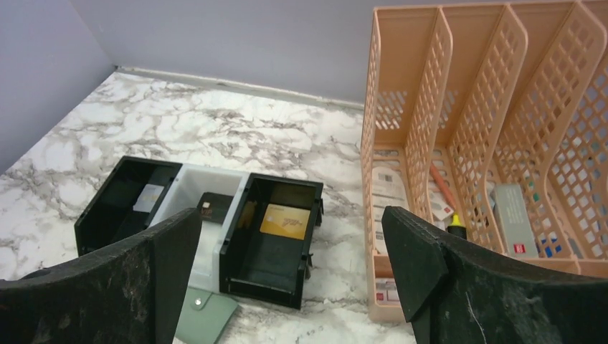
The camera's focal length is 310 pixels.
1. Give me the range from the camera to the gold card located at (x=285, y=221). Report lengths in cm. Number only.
52.6
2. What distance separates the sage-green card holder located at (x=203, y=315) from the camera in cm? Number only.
43.6
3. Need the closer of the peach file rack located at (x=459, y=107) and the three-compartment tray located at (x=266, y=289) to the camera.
three-compartment tray
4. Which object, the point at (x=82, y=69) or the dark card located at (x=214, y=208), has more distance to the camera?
point at (x=82, y=69)
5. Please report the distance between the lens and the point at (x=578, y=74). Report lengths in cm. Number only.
37.7
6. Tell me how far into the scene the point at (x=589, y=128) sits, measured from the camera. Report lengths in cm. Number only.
45.0
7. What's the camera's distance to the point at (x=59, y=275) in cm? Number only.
6.9
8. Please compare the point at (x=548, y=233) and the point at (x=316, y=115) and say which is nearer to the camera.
point at (x=548, y=233)
